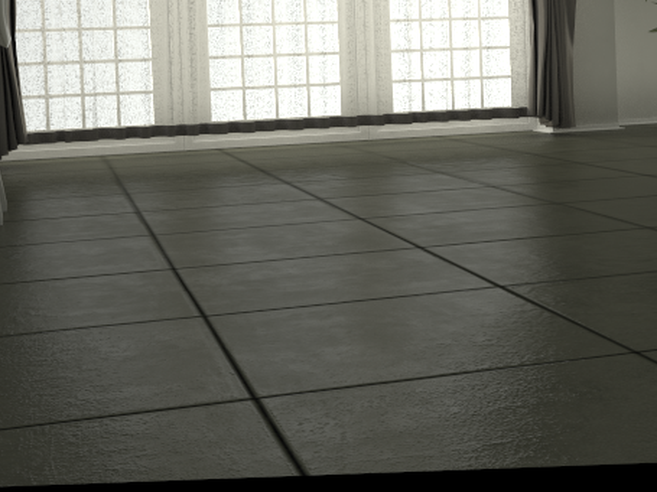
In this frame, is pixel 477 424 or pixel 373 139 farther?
pixel 373 139

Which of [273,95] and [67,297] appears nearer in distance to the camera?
[67,297]

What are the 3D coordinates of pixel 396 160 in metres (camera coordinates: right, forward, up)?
(0.30, 5.64, 0.37)

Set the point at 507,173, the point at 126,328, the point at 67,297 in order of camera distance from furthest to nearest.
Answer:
the point at 507,173 > the point at 67,297 > the point at 126,328

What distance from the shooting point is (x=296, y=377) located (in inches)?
76.7

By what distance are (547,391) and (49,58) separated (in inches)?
196

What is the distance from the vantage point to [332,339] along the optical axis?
2.18 m

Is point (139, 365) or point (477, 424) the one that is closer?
point (477, 424)

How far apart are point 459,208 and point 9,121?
296cm

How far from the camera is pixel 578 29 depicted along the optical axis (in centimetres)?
698

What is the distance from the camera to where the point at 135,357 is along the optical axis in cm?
215

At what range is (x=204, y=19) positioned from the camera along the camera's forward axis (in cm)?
653

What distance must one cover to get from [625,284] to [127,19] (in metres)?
4.43

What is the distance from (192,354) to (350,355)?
26 cm

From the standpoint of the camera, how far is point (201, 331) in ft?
7.59

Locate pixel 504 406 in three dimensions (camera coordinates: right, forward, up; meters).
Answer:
(0.24, 1.72, -0.21)

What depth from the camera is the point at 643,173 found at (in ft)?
15.0

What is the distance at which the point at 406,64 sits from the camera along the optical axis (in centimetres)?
668

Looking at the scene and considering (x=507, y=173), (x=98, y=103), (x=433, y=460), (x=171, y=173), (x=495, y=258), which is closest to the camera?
(x=433, y=460)

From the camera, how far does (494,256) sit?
9.63 feet

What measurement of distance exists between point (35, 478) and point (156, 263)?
156 centimetres

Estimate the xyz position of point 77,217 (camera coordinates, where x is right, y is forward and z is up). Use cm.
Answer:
(-78, 412, 10)

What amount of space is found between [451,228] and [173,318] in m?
1.17
